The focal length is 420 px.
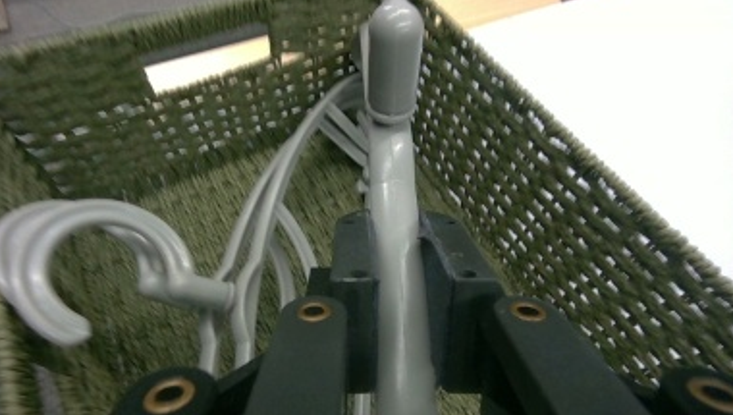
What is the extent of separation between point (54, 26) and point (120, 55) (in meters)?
1.425

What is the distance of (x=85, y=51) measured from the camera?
21.4 cm

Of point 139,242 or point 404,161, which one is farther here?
point 139,242

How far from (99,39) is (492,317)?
239 millimetres

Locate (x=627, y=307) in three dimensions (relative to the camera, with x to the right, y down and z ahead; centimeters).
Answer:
(13.7, 5.3, 21.9)

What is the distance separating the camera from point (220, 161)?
31.3cm

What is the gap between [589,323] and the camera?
0.247m

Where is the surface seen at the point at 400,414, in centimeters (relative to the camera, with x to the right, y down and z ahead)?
(0.6, 3.9, 7.8)

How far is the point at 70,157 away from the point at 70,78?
0.179 feet

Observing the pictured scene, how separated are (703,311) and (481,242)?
137 mm

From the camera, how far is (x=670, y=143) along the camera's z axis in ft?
1.305

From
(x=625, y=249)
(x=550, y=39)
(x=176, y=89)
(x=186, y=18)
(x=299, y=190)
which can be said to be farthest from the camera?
(x=550, y=39)

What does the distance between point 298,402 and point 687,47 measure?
0.611 meters

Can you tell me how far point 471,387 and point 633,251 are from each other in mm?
165

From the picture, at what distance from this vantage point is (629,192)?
7.71 inches

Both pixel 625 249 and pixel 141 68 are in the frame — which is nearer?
pixel 625 249

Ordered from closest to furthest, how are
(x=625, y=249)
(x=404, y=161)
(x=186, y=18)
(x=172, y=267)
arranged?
(x=404, y=161)
(x=172, y=267)
(x=625, y=249)
(x=186, y=18)

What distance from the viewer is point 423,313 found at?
9.0 centimetres

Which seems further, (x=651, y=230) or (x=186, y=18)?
(x=186, y=18)

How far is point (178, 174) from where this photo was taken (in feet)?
0.990

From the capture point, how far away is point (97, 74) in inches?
8.87

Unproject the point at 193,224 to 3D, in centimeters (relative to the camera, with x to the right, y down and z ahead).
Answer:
(-11.8, 1.2, 28.4)

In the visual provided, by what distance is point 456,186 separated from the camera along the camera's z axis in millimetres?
306
